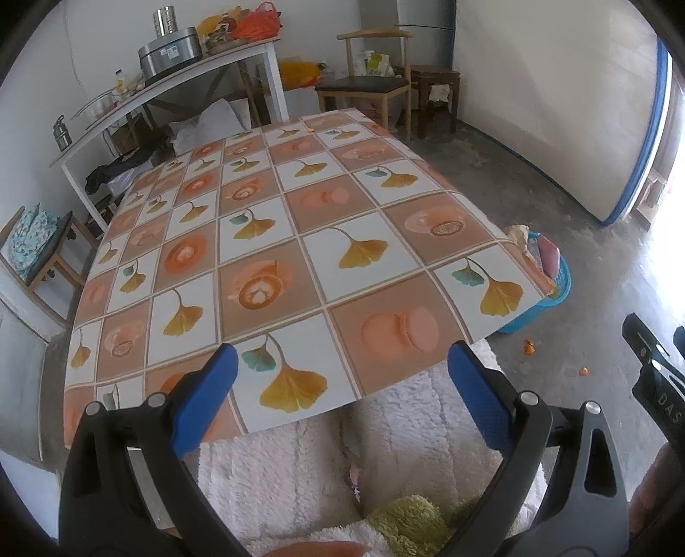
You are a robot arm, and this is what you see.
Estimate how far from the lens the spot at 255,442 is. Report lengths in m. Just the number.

0.165

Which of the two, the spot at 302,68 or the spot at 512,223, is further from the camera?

spot at 302,68

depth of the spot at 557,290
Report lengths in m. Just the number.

0.511

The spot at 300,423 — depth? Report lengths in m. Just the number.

0.173

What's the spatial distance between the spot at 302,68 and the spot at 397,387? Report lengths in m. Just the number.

1.761

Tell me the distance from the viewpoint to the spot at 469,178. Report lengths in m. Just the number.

1.113

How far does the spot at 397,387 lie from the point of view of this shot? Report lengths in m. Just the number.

0.182

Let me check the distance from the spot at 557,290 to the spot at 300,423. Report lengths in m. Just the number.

0.676

